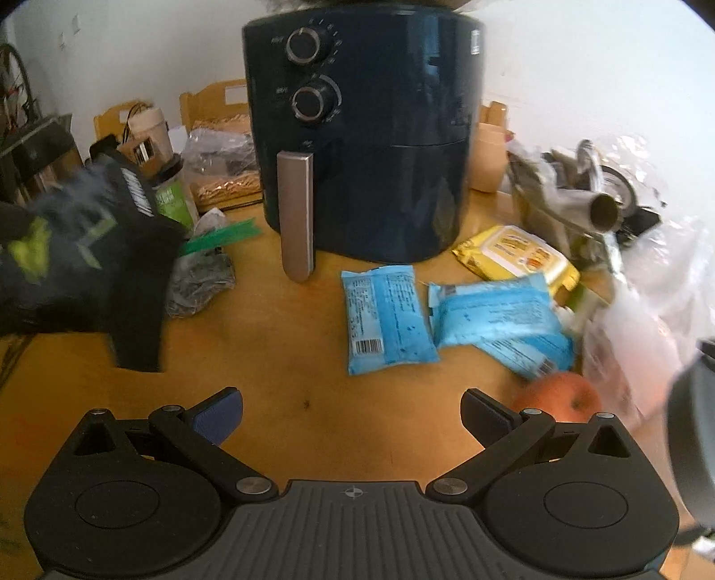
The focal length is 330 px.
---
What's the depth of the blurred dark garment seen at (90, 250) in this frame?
6.0 inches
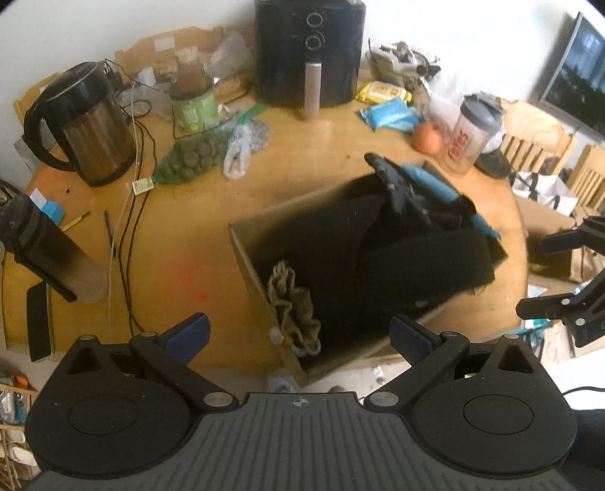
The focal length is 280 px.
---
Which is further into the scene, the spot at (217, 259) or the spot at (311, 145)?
The spot at (311, 145)
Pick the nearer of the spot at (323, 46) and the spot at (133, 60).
The spot at (323, 46)
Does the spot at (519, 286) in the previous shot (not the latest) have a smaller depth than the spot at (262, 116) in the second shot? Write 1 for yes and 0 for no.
1
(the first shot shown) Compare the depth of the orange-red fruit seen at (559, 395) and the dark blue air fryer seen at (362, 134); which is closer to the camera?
The orange-red fruit
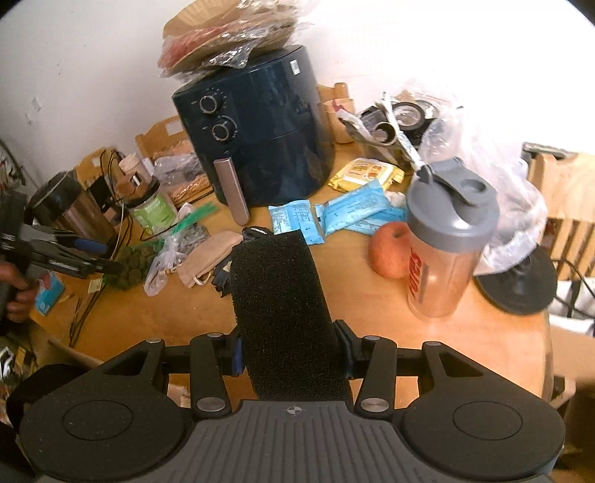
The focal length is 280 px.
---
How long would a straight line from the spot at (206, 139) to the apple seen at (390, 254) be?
14.6 inches
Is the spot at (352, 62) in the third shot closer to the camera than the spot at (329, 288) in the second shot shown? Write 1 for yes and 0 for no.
0
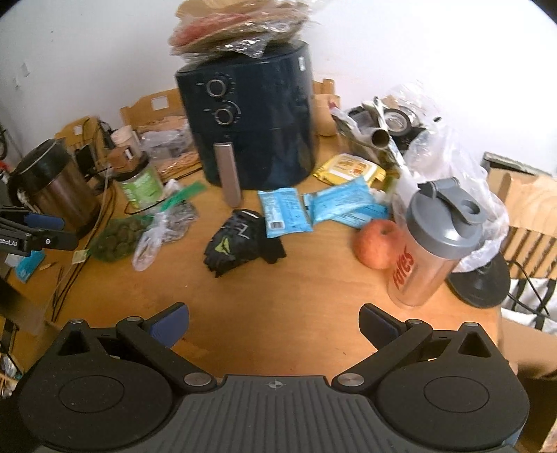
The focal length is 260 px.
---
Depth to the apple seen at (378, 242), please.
14.4 inches
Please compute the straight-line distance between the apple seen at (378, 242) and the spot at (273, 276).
6.9 inches
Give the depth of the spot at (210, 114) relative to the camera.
16.5 inches
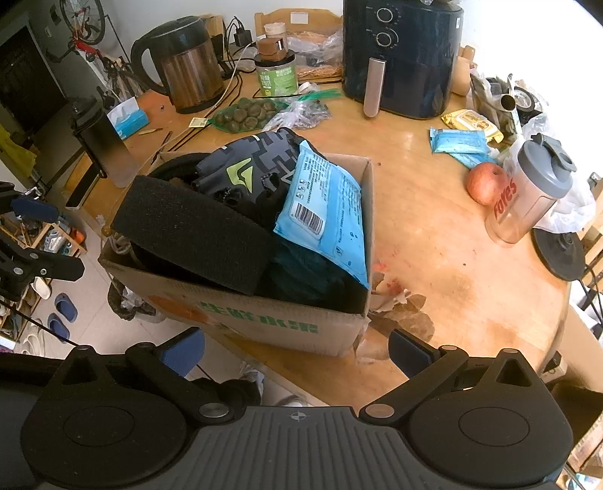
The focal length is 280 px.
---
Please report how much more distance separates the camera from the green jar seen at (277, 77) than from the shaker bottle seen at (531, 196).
11.3 inches
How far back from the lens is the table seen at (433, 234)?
16.2 inches
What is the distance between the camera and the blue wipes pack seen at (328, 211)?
8.1 inches
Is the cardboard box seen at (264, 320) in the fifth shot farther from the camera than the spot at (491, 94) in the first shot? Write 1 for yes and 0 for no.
0
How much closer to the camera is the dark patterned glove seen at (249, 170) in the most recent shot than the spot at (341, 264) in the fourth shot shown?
7.5 inches
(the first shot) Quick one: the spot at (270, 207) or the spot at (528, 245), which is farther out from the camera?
The spot at (270, 207)
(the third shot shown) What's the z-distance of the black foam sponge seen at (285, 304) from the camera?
4.4 inches
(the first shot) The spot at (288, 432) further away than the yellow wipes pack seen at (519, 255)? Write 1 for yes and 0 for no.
0
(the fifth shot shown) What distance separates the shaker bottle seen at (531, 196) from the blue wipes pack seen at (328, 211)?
12.1 inches
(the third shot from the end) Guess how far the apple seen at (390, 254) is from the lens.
13.8 inches
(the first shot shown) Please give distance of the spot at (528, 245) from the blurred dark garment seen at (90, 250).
16.0 inches
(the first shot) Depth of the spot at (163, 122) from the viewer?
13.6 inches
